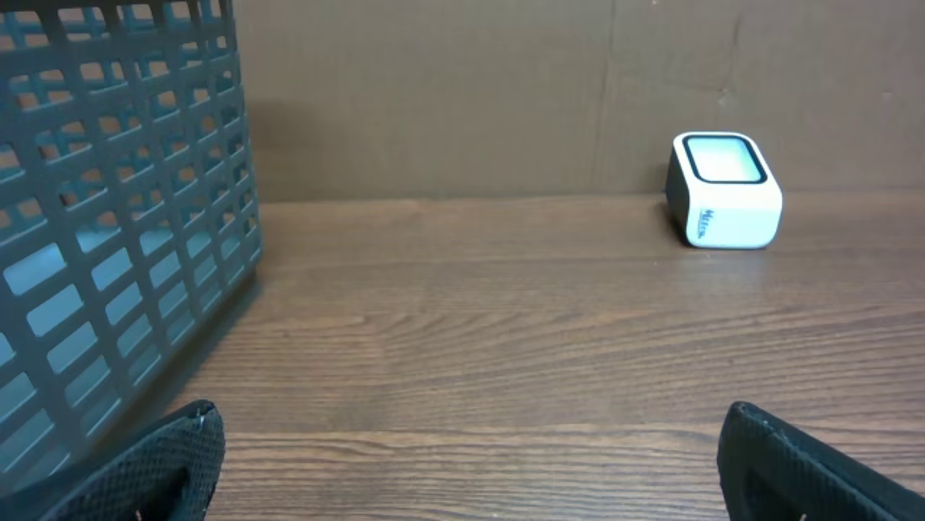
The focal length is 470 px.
1. Tell me the sideways distance I'd have to cover to line up with the basket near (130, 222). A rough figure will do.
left: 0.18 m
2. How far ahead of your fingertips is the basket, counting only the way the gripper faces? A rough figure will do.
0.17 m
